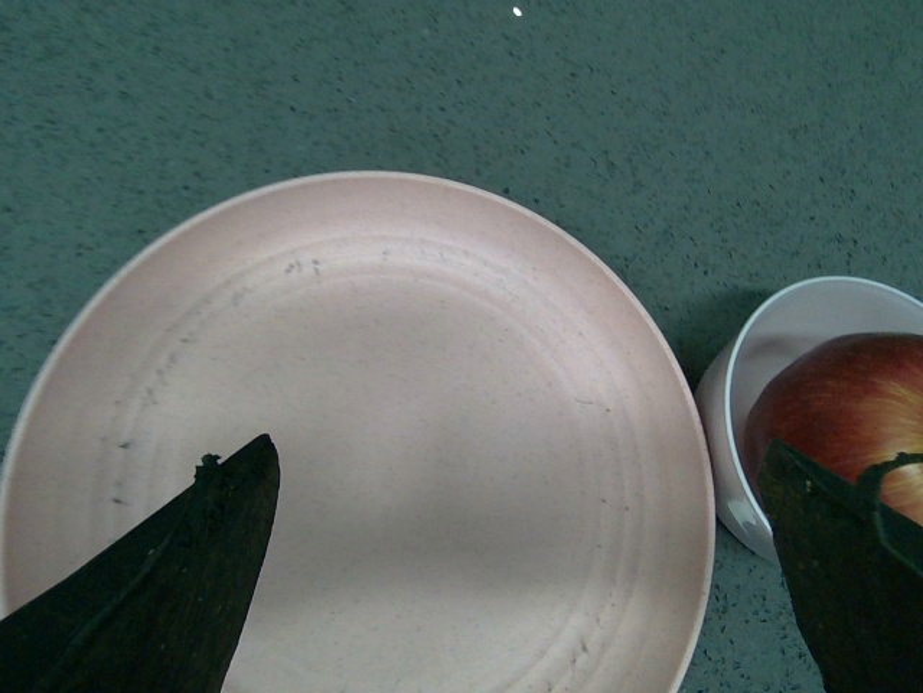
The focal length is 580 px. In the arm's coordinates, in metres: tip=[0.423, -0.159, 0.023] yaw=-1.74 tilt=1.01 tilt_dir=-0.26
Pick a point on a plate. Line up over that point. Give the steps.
Plate: at (495, 520)
Where the gripper would land: (437, 555)
Error right in the picture ≈ 0.021 m
Error up in the picture ≈ 0.013 m
Picture right, in the arm's axes = (cos(yaw), sin(yaw)) = (cos(-1.74), sin(-1.74)) = (-0.168, -0.986)
Picture up, in the arm's axes = (-sin(yaw), cos(yaw)) = (0.986, -0.168)
Move = error right * picture right + error up * picture up = 0.021 * (-0.168, -0.986) + 0.013 * (0.986, -0.168) = (0.009, -0.023) m
Goal = tip + move = (0.423, -0.159) + (0.009, -0.023) = (0.432, -0.182) m
Distance to move = sqrt(0.009^2 + (-0.023)^2) = 0.025 m
Lined up before moving (within 0.02 m)? 0.025 >= 0.02, so no
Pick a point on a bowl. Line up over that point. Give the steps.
Bowl: at (812, 311)
Where the gripper would land: (437, 555)
Error right in the picture ≈ 0.145 m
Error up in the picture ≈ 0.093 m
Picture right, in the arm's axes = (cos(yaw), sin(yaw)) = (cos(-1.74), sin(-1.74)) = (-0.168, -0.986)
Picture up, in the arm's axes = (-sin(yaw), cos(yaw)) = (0.986, -0.168)
Move = error right * picture right + error up * picture up = 0.145 * (-0.168, -0.986) + 0.093 * (0.986, -0.168) = (0.067, -0.159) m
Goal = tip + move = (0.423, -0.159) + (0.067, -0.159) = (0.490, -0.318) m
Distance to move = sqrt(0.067^2 + (-0.159)^2) = 0.173 m
Lined up before moving (within 0.02 m)? 0.173 >= 0.02, so no
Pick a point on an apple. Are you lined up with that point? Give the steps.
Apple: at (844, 404)
Where the gripper would land: (437, 555)
Error right in the picture ≈ 0.120 m
Error up in the picture ≈ 0.040 m
Picture right, in the arm's axes = (cos(yaw), sin(yaw)) = (cos(-1.74), sin(-1.74)) = (-0.168, -0.986)
Picture up, in the arm's axes = (-sin(yaw), cos(yaw)) = (0.986, -0.168)
Move = error right * picture right + error up * picture up = 0.120 * (-0.168, -0.986) + 0.040 * (0.986, -0.168) = (0.019, -0.125) m
Goal = tip + move = (0.423, -0.159) + (0.019, -0.125) = (0.442, -0.284) m
Distance to move = sqrt(0.019^2 + (-0.125)^2) = 0.126 m
Lined up (within 0.02 m)? 0.126 >= 0.02, so no
